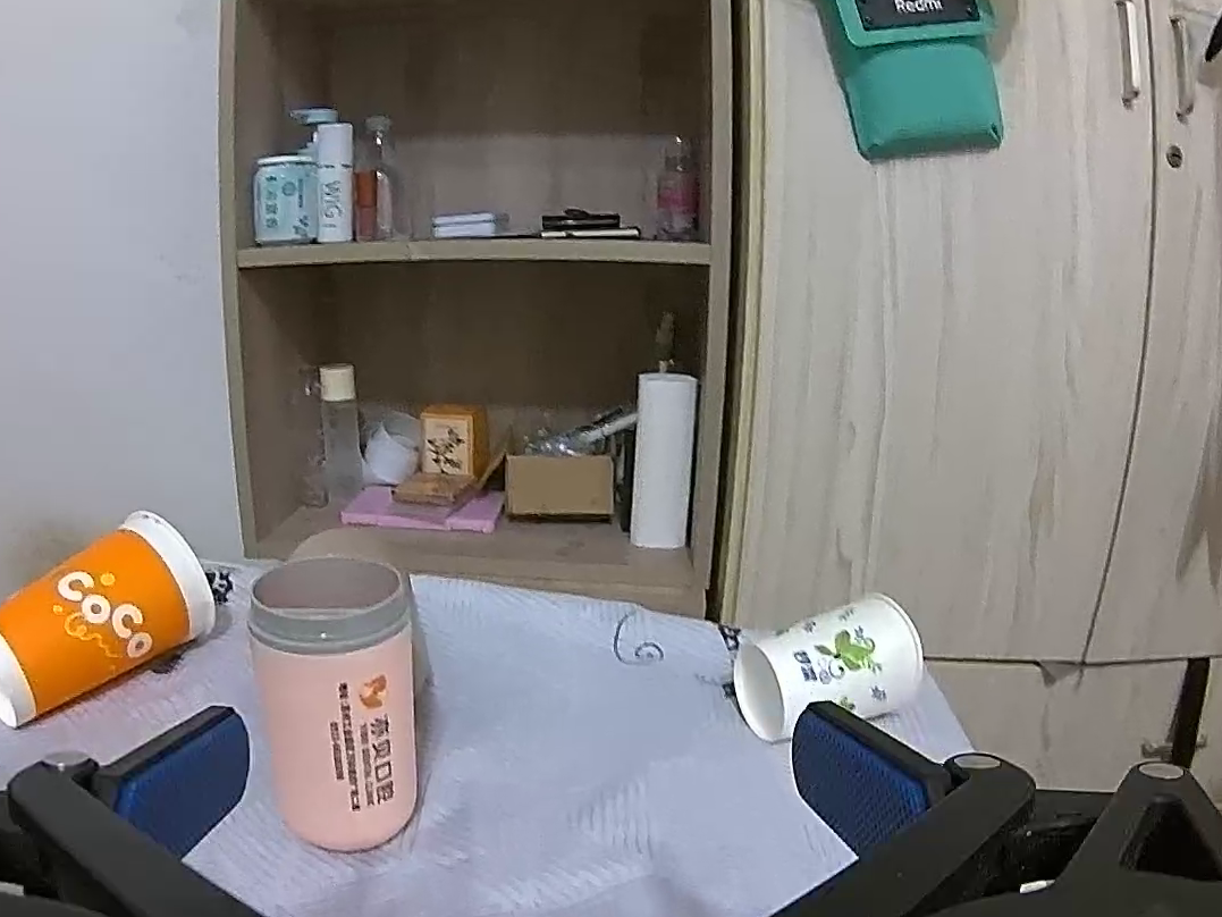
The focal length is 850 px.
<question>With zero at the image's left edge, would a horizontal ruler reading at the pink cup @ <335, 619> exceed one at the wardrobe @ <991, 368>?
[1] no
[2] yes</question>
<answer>[1] no</answer>
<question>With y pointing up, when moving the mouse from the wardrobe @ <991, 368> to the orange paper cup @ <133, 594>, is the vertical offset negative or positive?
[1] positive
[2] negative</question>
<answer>[2] negative</answer>
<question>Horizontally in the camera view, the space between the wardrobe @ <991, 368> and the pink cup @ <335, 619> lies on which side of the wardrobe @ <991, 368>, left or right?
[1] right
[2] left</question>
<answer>[2] left</answer>
